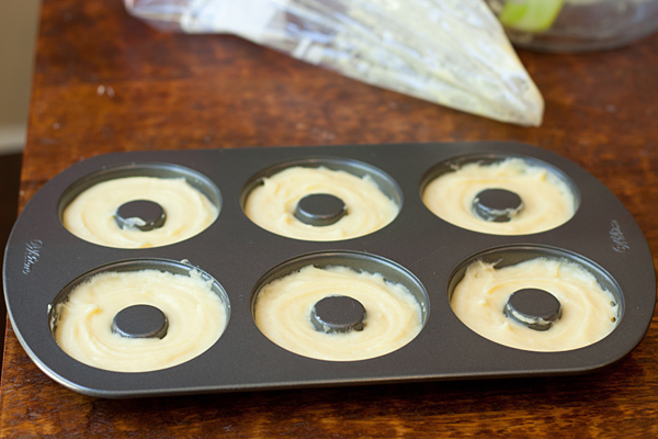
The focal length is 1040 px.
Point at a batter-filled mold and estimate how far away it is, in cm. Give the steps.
Pixel: (138, 316)
Edges: (50, 323), (228, 307)
Apparent size = √((228 - 50)² + (323 - 307)²) = 179 px
Real size ≈ 8.2 cm
Distance = focal length × real size / apparent size = 1040 × 8.2 / 179 = 47.6 cm
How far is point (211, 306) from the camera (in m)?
0.487
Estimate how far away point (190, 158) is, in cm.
57.0
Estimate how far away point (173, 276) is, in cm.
50.4
